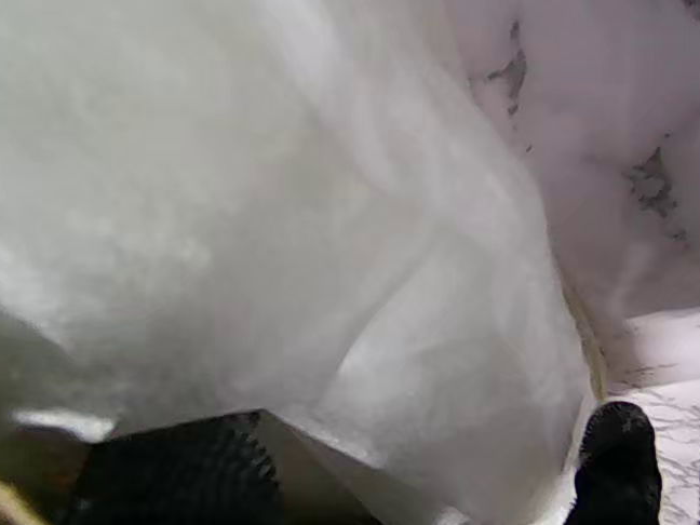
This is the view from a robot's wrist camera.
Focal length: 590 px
What's the depth of the surface at (211, 515) in this frame?
a) 0.037 m b) 0.021 m c) 0.068 m d) 0.012 m
c) 0.068 m
what is distance of the surface at (559, 155) to the camera
a) 0.067 m b) 0.130 m
b) 0.130 m
What's the camera's distance to the surface at (629, 254)?
a) 0.145 m b) 0.295 m
a) 0.145 m
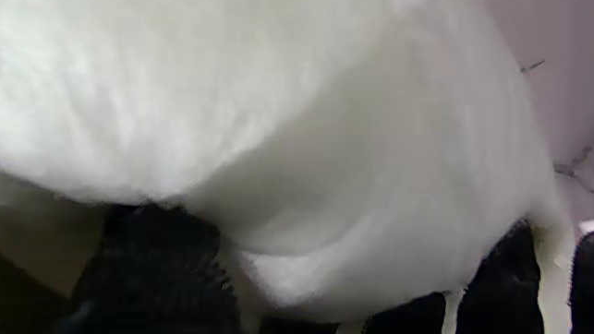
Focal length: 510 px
What's the depth of the surface at (503, 31) in this frame?
a) 0.121 m b) 0.230 m
a) 0.121 m
what is distance of the surface at (29, 30) to the camera
a) 0.039 m b) 0.138 m c) 0.259 m d) 0.074 m
d) 0.074 m
What's the camera's distance to the surface at (12, 18)?
a) 0.073 m b) 0.037 m c) 0.145 m
a) 0.073 m
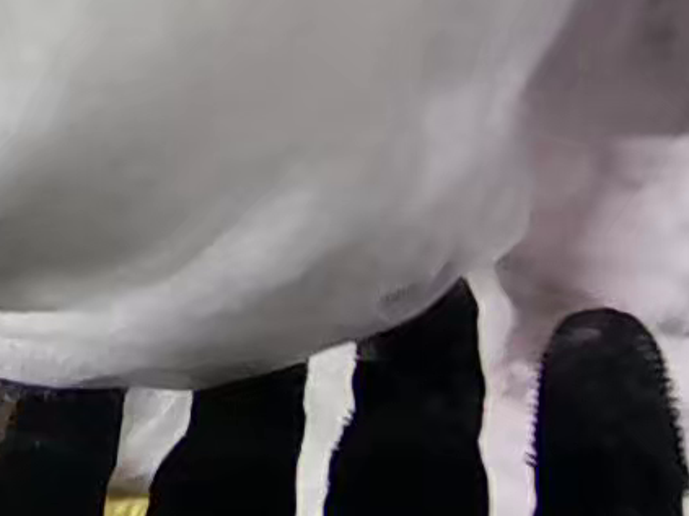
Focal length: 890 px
What's the depth of the surface at (627, 248) in this frame?
a) 0.455 m b) 0.095 m c) 0.208 m
c) 0.208 m
what is distance of the surface at (631, 246) to the camera
a) 0.428 m b) 0.207 m c) 0.048 m d) 0.100 m
b) 0.207 m
What's the camera's distance to the surface at (621, 157)?
a) 0.182 m b) 0.313 m
a) 0.182 m
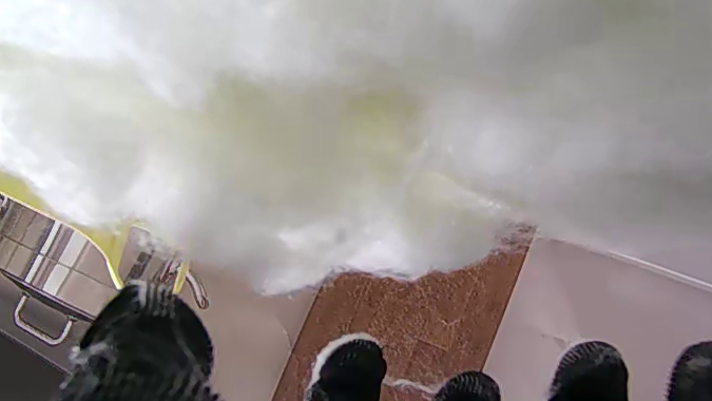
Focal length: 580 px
What's the depth of the surface at (650, 329) in this frame?
a) 0.780 m b) 0.417 m
b) 0.417 m
what is distance of the surface at (33, 345) to the camera
a) 2.342 m b) 1.191 m c) 0.605 m
c) 0.605 m
What's the camera's distance to the surface at (5, 258)?
a) 0.072 m b) 0.317 m c) 0.663 m d) 0.151 m
c) 0.663 m
